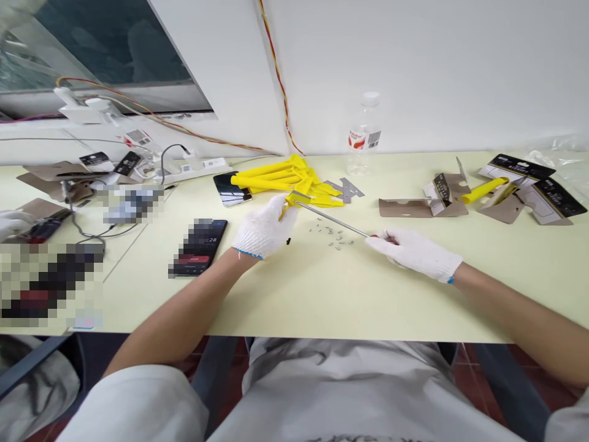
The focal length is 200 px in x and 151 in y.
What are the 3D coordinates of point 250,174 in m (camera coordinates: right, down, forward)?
(-0.108, -0.157, 0.512)

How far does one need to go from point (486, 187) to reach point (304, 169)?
44.2cm

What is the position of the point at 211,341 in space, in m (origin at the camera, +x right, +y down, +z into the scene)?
(-0.158, 0.306, 0.395)

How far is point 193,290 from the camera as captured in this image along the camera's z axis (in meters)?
0.290

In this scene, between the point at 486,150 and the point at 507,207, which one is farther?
the point at 486,150

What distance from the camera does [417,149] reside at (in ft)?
1.907

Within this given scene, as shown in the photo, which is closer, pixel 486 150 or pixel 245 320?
pixel 245 320

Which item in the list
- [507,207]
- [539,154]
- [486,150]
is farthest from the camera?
[486,150]

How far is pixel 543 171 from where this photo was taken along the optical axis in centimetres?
36.3

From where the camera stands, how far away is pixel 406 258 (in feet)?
0.879

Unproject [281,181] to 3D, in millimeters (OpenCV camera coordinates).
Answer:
(-31, -133, 504)

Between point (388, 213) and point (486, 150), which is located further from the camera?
point (486, 150)

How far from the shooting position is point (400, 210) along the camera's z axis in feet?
1.389

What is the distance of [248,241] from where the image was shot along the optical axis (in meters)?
0.309

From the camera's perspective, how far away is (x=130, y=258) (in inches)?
17.54

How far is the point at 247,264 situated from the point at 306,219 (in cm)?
19.4

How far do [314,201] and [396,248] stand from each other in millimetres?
247

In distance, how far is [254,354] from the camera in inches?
17.80

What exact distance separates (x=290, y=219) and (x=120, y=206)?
0.480 metres

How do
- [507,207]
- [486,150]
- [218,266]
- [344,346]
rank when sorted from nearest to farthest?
[218,266], [344,346], [507,207], [486,150]

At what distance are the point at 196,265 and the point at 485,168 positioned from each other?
2.404 ft

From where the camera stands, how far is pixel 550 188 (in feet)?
1.120

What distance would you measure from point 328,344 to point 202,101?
866 mm
